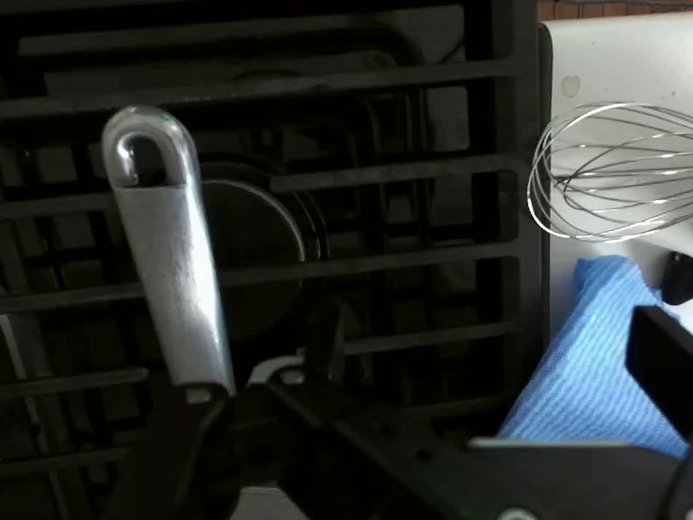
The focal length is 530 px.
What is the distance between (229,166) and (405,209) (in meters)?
0.111

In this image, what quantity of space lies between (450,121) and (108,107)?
0.186 m

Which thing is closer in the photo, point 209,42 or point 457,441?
point 209,42

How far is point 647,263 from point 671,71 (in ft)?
0.404

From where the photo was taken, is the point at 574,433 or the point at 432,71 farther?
the point at 574,433

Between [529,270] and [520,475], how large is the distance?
24.1 cm

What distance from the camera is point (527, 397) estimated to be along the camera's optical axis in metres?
0.309

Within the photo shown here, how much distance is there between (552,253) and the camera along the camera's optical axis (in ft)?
1.124

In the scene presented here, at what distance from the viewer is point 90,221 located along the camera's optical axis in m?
0.334

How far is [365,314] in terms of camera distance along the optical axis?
0.345m

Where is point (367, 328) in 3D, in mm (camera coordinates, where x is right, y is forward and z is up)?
(14, 346, -45)

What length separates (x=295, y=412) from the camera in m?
0.106

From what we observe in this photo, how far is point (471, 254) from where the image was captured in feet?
1.008

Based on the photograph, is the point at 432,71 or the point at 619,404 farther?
the point at 619,404

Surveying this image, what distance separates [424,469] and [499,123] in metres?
0.244

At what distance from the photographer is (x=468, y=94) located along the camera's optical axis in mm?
306

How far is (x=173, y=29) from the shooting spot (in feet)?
0.972

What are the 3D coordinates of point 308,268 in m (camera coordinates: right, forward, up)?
(-0.021, 0.308, -0.005)

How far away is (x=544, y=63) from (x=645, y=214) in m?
0.125

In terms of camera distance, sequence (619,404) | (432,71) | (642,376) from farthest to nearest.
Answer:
(619,404) → (432,71) → (642,376)

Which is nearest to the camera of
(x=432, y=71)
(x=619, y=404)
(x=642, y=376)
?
(x=642, y=376)

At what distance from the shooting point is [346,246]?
0.344 meters

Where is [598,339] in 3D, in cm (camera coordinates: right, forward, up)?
(15.4, 31.3, -4.8)
